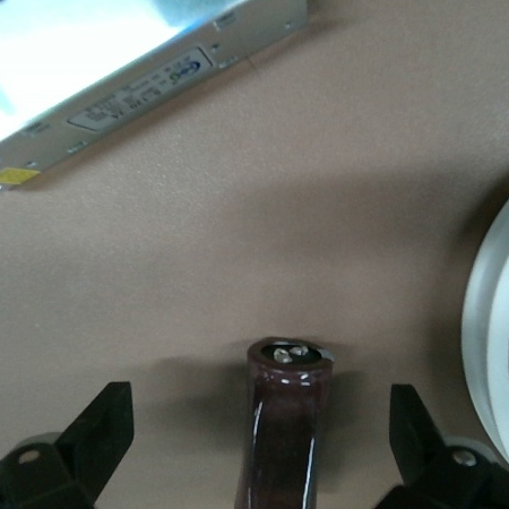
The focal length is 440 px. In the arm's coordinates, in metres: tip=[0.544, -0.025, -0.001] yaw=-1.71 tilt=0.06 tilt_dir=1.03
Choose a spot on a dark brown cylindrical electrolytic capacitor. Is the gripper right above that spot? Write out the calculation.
Dark brown cylindrical electrolytic capacitor: at (291, 370)
Spot straight below the gripper: (261, 408)
Error right in the picture ≈ 0.013 m
Error up in the picture ≈ 0.022 m
Picture right, in the arm's axes = (cos(yaw), sin(yaw)) = (cos(-1.71), sin(-1.71)) = (-0.139, -0.990)
Picture up, in the arm's axes = (-sin(yaw), cos(yaw)) = (0.990, -0.139)
Move = error right × picture right + error up × picture up = 0.013 × (-0.139, -0.990) + 0.022 × (0.990, -0.139) = (0.020, -0.016) m
New position = tip + move = (0.544, -0.025) + (0.020, -0.016) = (0.564, -0.041) m
Distance to move = √(0.020² + (-0.016)²) = 0.026 m
Lined up (within 0.02 m)? 0.026 ≥ 0.02, so no
